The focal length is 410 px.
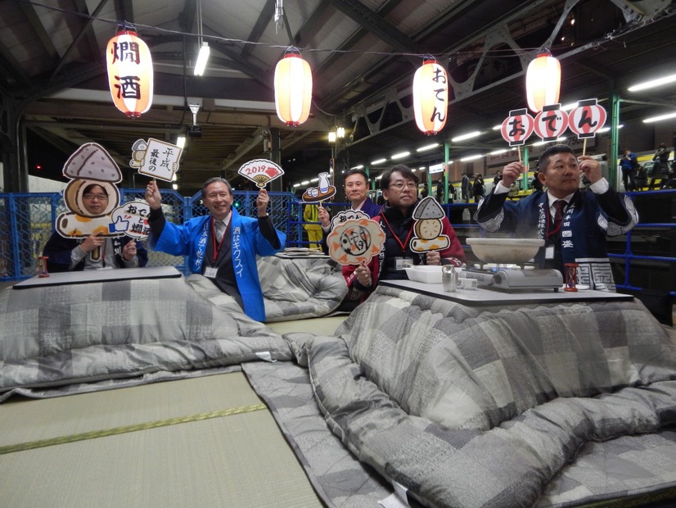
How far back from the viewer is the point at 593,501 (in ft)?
3.54

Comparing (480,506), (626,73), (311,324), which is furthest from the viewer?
(626,73)

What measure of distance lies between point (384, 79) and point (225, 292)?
732 centimetres

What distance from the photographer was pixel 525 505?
1019 mm

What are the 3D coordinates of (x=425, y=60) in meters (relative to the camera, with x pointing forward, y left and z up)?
(6.37, -1.34, 2.97)

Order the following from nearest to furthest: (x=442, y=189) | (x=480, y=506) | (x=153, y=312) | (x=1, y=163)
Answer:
(x=480, y=506)
(x=153, y=312)
(x=1, y=163)
(x=442, y=189)

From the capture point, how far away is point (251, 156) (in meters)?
15.3

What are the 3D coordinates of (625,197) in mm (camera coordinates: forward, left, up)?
(2172, -1506, 298)

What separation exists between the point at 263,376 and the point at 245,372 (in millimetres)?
120

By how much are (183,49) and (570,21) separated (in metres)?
7.22

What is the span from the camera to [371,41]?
7441 mm

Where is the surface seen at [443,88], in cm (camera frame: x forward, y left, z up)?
(647, -165, 258)

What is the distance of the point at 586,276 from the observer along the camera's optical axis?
2.25 meters

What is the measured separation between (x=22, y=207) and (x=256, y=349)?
6571mm

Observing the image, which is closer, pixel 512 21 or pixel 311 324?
pixel 311 324

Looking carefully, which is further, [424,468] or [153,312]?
[153,312]

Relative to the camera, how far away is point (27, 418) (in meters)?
1.72

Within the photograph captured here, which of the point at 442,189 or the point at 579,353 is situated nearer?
the point at 579,353

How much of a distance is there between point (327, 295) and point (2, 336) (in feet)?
10.3

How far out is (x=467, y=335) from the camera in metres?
1.42

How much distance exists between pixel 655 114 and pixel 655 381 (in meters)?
9.40

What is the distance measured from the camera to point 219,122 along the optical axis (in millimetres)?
10211

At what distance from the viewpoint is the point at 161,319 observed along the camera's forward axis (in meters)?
2.36
